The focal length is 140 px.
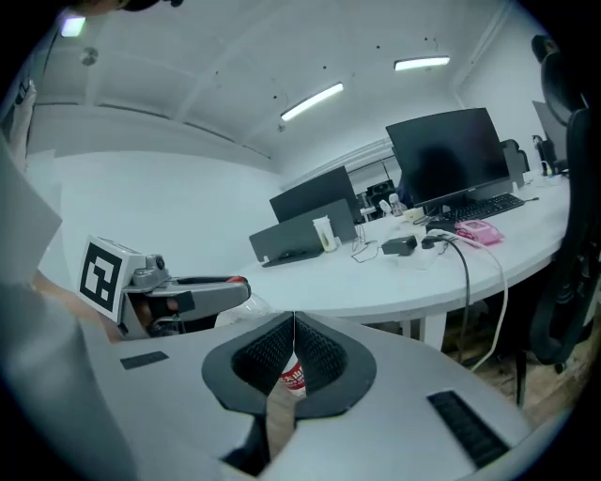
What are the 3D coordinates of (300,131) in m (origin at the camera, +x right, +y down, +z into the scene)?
(0.066, -2.894, 3.200)

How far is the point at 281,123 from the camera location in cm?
275.6

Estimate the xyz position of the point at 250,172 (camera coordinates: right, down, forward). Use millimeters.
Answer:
(-1001, -1441, 2697)

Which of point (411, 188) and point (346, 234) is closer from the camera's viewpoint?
point (411, 188)

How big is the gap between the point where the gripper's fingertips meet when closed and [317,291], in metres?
0.318

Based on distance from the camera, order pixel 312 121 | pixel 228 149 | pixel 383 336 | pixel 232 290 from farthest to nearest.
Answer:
pixel 312 121 → pixel 228 149 → pixel 232 290 → pixel 383 336

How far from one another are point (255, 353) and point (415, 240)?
0.424 meters

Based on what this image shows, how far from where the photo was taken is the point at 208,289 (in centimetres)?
12.1

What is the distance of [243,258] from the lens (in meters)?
2.013

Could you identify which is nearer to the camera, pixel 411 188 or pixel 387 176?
pixel 411 188

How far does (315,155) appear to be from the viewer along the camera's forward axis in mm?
3232

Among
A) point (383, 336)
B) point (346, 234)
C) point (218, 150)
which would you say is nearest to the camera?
point (383, 336)

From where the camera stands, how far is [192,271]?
1.367m

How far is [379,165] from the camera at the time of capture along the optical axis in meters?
3.119

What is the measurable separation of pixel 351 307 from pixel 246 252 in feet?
6.642

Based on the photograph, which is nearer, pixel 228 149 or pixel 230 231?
pixel 230 231

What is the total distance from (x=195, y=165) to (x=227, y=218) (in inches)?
37.13

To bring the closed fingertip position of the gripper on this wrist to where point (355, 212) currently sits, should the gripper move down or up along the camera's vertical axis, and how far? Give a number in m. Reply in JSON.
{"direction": "up", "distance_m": 0.245}

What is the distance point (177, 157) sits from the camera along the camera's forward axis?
1425 millimetres

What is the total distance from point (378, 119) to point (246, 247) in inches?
154.77

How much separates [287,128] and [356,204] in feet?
11.088

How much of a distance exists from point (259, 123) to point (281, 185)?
1.577m

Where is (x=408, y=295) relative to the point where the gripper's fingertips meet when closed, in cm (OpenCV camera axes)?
(22.4, 5.4, 12.5)

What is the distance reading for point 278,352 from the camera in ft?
0.268

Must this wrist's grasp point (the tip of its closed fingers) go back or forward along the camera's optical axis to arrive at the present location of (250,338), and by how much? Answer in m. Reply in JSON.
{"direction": "back", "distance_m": 0.038}

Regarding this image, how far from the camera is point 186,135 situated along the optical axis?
1.595 m

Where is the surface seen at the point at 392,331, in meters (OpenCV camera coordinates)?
(0.704, 0.667, 0.841)
